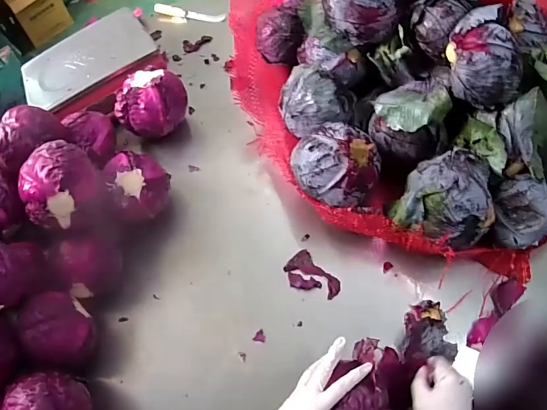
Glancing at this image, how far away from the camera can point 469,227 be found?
51.0 cm

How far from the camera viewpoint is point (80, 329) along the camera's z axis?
49.4cm

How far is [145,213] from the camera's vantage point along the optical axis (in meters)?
0.59

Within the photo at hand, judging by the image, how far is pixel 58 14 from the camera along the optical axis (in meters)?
2.12

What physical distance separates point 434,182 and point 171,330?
42.3cm

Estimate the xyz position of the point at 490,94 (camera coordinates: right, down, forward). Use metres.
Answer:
(0.315, -0.151, 0.504)

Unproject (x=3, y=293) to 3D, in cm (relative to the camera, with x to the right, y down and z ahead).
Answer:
(-34.3, 11.8, 43.1)

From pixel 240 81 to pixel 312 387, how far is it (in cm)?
49.3

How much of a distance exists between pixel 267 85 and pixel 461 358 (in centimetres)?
56.9

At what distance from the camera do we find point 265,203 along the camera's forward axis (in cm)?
67.2

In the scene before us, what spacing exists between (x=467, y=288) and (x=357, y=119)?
1.084ft

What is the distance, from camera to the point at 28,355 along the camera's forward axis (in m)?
0.45

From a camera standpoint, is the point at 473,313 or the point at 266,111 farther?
the point at 266,111

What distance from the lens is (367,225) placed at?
57.1cm

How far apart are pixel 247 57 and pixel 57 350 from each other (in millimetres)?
552

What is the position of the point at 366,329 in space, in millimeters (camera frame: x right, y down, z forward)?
(137, 174, 552)

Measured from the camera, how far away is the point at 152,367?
1.732 ft

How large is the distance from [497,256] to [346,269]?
244mm

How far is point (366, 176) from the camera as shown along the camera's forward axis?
1.887 feet

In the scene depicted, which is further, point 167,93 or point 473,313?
point 167,93
